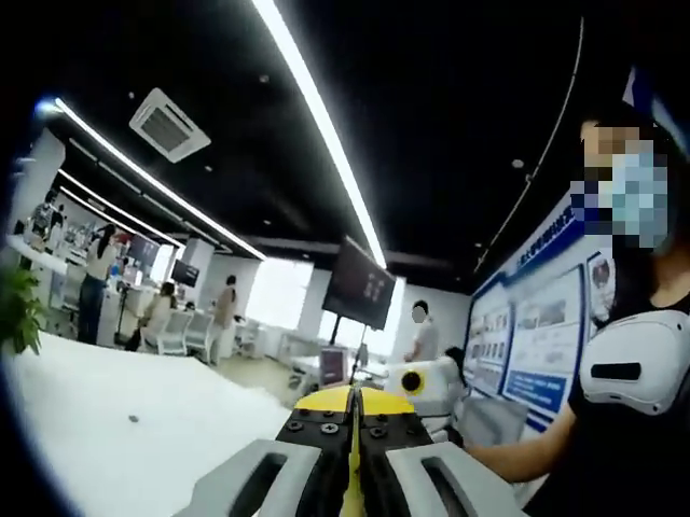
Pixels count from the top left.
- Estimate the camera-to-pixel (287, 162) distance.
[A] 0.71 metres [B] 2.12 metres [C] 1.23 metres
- [B]
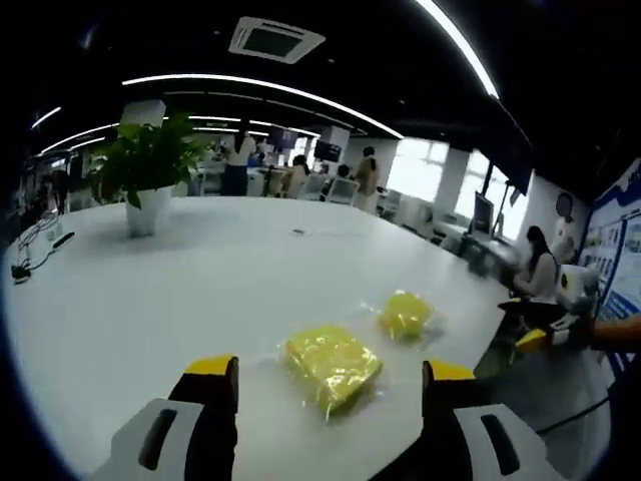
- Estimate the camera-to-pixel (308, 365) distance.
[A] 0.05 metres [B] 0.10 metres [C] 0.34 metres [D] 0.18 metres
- [D]
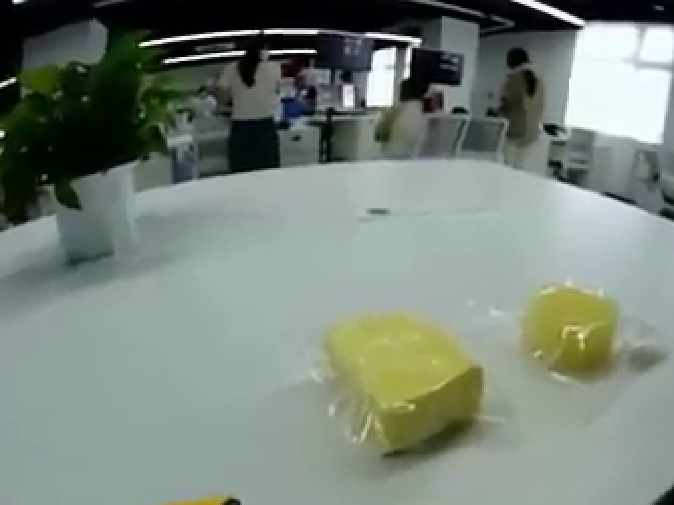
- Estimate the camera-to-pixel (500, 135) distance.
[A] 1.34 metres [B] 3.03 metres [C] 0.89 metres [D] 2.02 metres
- [B]
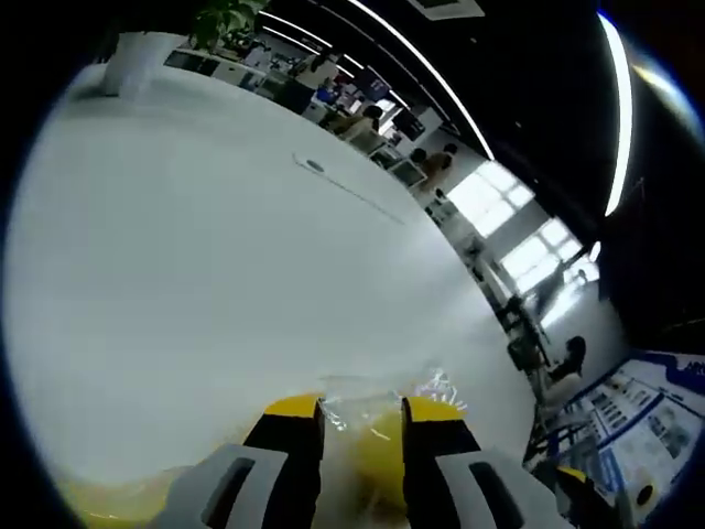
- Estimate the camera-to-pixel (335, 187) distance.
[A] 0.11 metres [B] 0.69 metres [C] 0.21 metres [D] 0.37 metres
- [D]
